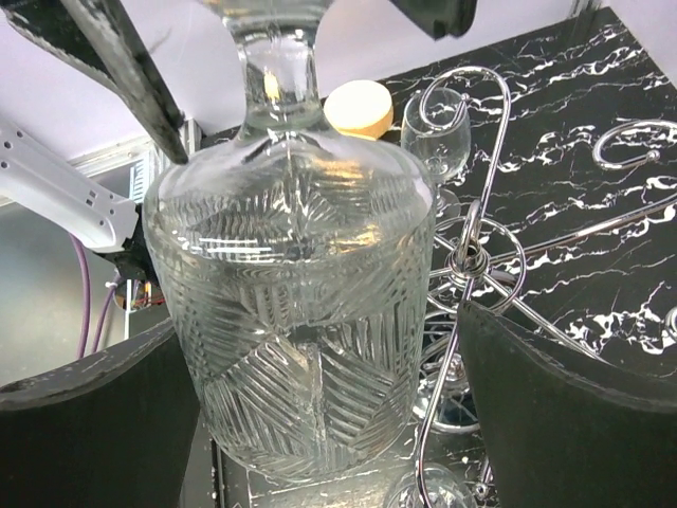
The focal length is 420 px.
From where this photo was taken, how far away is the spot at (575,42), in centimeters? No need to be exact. 67 centimeters
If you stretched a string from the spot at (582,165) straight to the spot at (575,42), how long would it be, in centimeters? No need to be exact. 24 centimeters
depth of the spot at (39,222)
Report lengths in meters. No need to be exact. 0.75 meters
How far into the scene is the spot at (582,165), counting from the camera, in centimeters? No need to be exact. 58 centimeters
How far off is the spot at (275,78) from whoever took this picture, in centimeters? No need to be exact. 8 centimeters
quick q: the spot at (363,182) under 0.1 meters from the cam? yes
